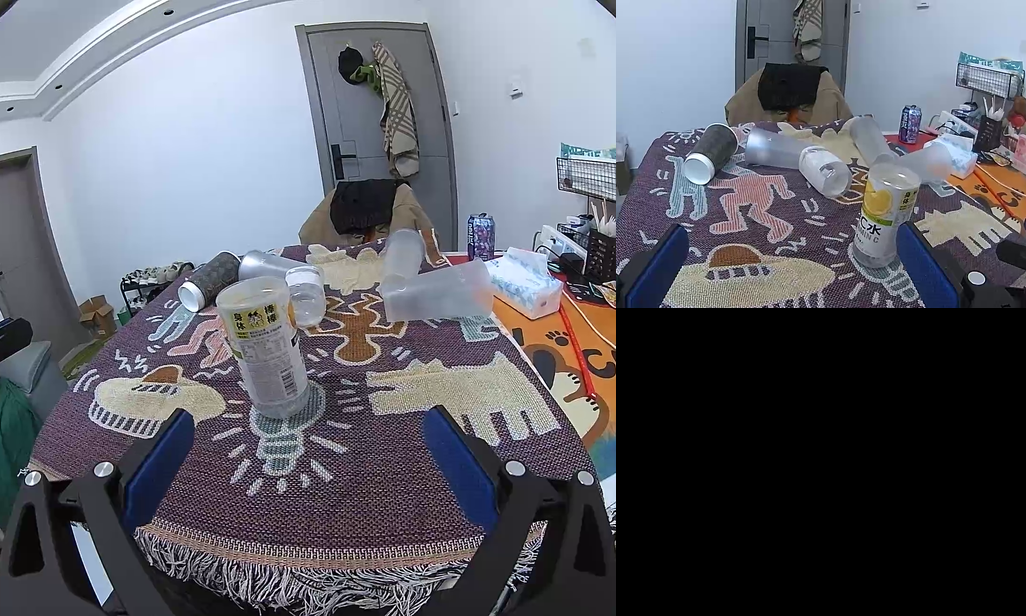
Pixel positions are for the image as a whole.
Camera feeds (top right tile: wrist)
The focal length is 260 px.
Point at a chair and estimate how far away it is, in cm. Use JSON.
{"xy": [835, 101], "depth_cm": 111.2}
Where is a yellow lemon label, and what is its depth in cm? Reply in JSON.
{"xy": [884, 217], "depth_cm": 26.9}
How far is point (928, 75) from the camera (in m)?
1.22
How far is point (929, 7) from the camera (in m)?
1.10
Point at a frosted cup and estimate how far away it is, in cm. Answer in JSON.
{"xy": [769, 148], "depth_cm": 53.9}
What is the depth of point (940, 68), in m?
1.12
